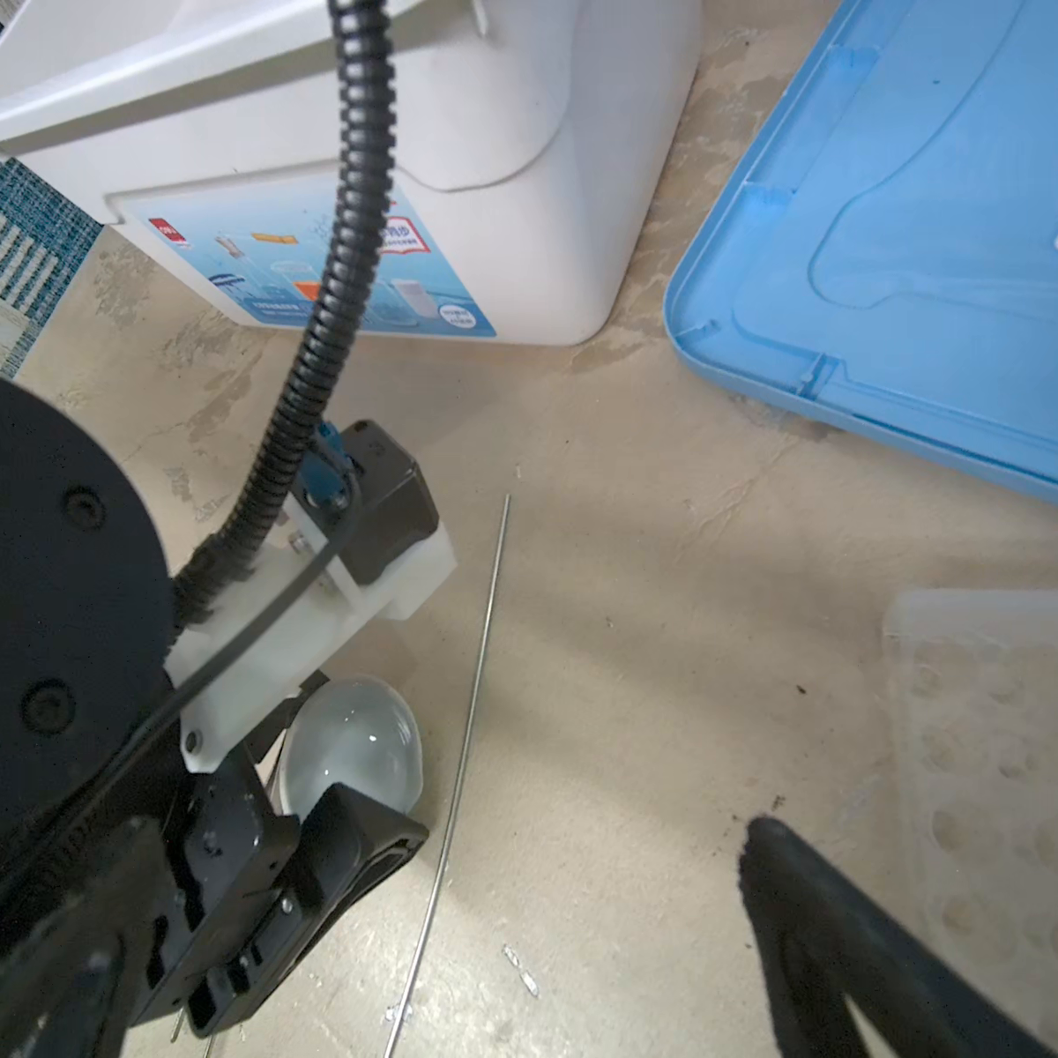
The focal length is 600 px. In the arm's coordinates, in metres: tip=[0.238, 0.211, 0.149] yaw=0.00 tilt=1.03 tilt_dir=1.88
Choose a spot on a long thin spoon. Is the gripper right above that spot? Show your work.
Long thin spoon: pixel (478, 678)
Where the gripper would land: (627, 858)
Offset right in the image ≈ -0.052 m
Offset up in the image ≈ 0.062 m
Image right, in the arm's axes = (cos(yaw), sin(yaw)) = (cos(0.00), sin(0.00)) = (1.000, 0.000)
Image up, in the arm's axes = (-sin(yaw), cos(yaw)) = (0.000, 1.000)
Move = offset right · image right + offset up · image up = -0.052 · (1.000, 0.000) + 0.062 · (0.000, 1.000) = (-0.052, 0.062) m
New position = tip + move = (0.238, 0.211) + (-0.052, 0.062) = (0.186, 0.273) m
Distance to move = √((-0.052)² + 0.062²) = 0.081 m
Lined up (within 0.02 m)? 0.081 ≥ 0.02, so no
